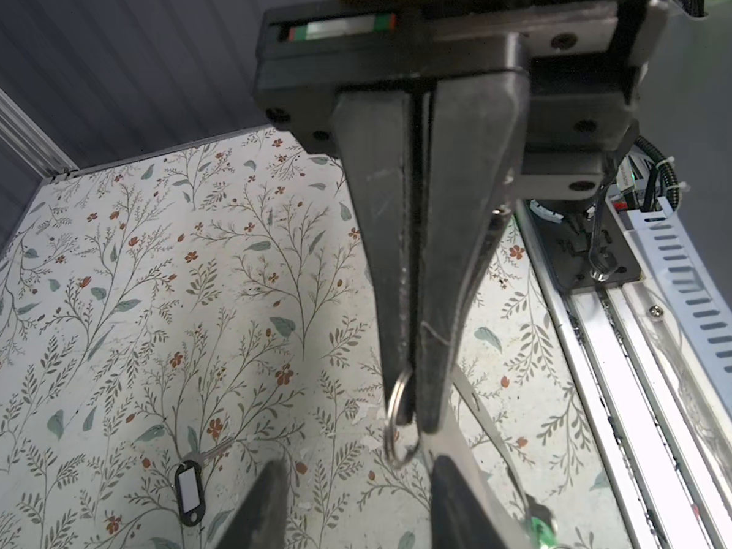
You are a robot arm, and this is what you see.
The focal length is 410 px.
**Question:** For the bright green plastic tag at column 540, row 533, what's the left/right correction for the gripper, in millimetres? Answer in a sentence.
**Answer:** Measured left/right from the fingertips, the bright green plastic tag at column 540, row 533 sits 127 mm to the right.

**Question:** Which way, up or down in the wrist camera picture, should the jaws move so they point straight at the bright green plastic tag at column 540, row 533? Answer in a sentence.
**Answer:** To aim directly at the bright green plastic tag at column 540, row 533, the end effector must shift, in its own camera frame, down.

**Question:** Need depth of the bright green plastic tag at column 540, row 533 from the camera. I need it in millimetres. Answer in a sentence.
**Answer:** The distance between the lens and the bright green plastic tag at column 540, row 533 is 278 mm.

